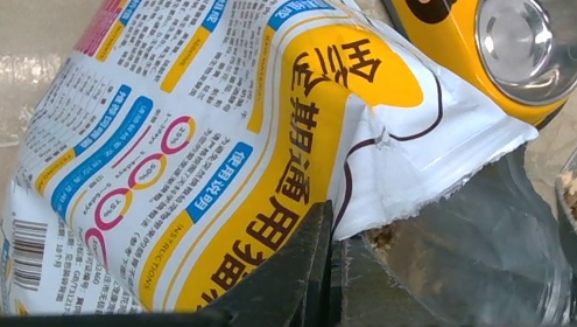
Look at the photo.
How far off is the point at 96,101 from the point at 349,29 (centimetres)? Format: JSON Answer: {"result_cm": 14.1}
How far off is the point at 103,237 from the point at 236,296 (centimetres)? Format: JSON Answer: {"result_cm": 15.8}
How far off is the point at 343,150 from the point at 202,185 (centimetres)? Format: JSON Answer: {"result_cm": 7.5}
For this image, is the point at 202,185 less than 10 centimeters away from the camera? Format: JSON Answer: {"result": false}
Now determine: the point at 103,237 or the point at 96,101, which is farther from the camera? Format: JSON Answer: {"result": "point at 96,101"}
